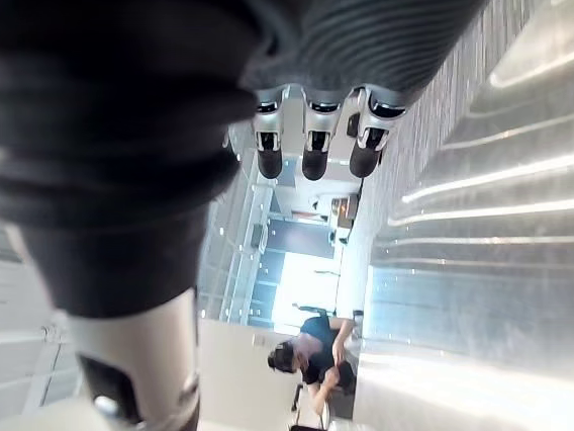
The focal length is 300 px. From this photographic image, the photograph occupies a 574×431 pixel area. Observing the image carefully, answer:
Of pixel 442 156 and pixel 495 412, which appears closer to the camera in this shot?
pixel 495 412

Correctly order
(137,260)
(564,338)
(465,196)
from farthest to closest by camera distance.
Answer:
1. (465,196)
2. (564,338)
3. (137,260)

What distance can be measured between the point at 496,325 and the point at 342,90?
0.16 m

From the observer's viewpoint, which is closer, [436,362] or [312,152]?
[312,152]

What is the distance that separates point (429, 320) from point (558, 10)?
0.22 meters

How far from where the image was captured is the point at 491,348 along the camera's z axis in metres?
0.17

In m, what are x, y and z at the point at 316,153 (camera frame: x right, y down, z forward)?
(0.016, -0.033, 0.169)

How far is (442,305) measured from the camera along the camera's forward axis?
0.25 m

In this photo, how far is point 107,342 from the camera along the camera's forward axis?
0.199ft

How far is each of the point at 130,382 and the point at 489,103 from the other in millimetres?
252

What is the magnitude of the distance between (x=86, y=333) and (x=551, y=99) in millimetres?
206

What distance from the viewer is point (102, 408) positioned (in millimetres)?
68

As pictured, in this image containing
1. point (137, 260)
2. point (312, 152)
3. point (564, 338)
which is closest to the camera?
point (137, 260)

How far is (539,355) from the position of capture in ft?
0.45

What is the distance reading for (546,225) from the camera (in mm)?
146

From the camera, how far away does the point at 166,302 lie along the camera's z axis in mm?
63

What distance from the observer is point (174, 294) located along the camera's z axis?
6.4 centimetres

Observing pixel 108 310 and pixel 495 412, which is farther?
pixel 495 412

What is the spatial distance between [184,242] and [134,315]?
0.060 feet

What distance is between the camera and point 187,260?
6.3cm

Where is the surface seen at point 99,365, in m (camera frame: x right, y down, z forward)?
(-0.041, 0.033, 0.063)

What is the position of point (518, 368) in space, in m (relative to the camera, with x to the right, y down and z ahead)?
(0.109, 0.073, 0.147)

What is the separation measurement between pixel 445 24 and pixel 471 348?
0.19m
